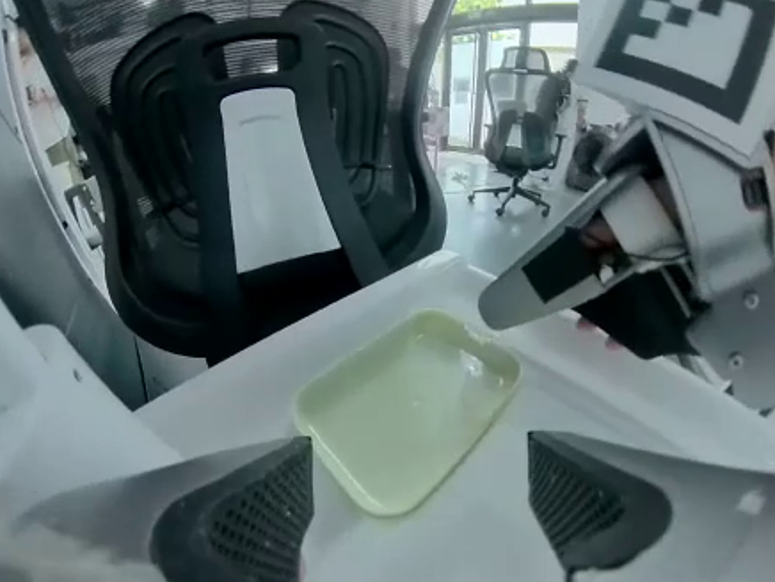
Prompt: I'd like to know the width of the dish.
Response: 8.3 cm.

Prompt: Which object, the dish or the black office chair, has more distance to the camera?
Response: The black office chair.

